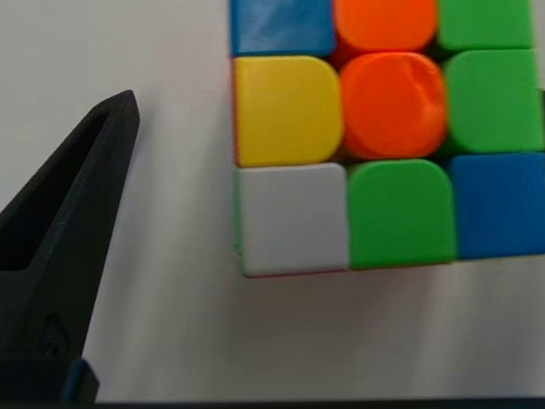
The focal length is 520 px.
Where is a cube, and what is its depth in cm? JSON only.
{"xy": [290, 197], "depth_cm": 8.5}
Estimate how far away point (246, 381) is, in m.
0.140
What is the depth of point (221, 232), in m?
0.144
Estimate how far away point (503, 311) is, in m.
0.148
